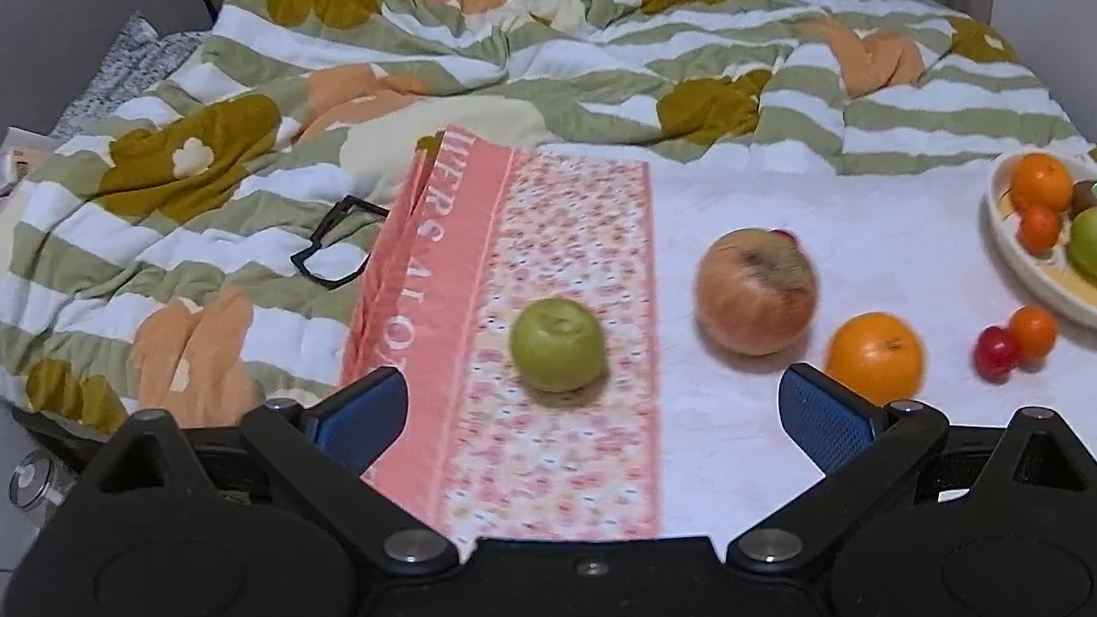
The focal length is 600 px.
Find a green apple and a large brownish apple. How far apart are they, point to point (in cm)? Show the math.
Green apple: pixel (556, 345), depth ≈ 30.5 cm
Large brownish apple: pixel (757, 293), depth ≈ 30.4 cm
Gap across the image ≈ 10.7 cm
Depth gap = 30.5 - 30.4 = 0.1 cm
Straight-line distance = √(gap across the image² + depth gap²) = √(10.7² + 0.1²) = 10.7 cm
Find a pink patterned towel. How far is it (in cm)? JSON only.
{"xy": [510, 255], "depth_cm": 40.9}
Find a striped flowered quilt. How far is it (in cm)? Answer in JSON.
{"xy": [510, 61], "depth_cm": 96.5}
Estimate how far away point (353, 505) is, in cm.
6.9
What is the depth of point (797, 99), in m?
0.794
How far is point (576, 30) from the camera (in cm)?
106.2
